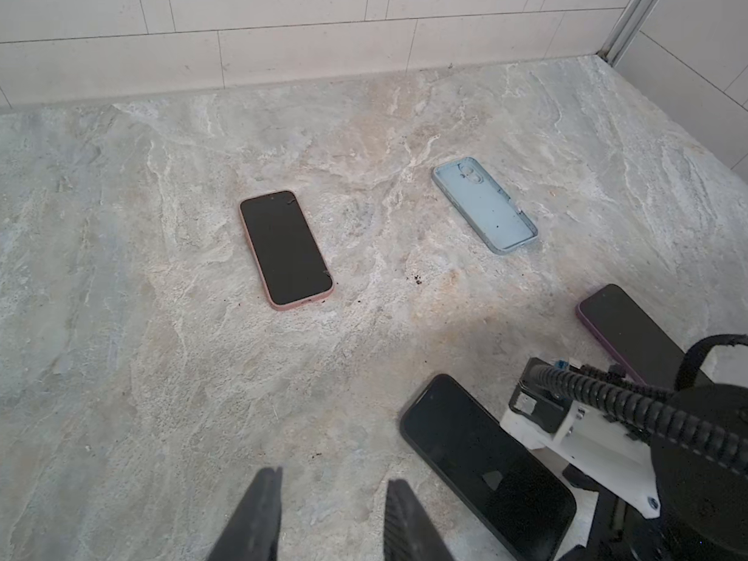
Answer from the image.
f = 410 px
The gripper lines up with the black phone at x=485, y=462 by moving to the right.
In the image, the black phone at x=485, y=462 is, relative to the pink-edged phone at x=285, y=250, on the right.
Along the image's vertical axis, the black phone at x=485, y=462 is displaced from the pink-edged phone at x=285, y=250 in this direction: down.
